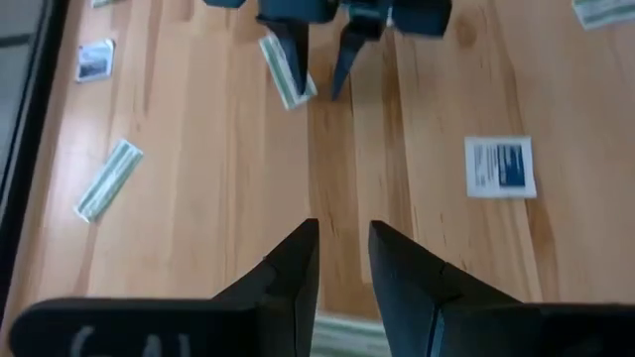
depth reading for the spot at pixel (x=521, y=288) - 24.0 centimetres
measured depth of the spot at pixel (x=342, y=59) - 27.1 centimetres
the spot at pixel (x=91, y=178) depth (from camera) - 34.6 centimetres
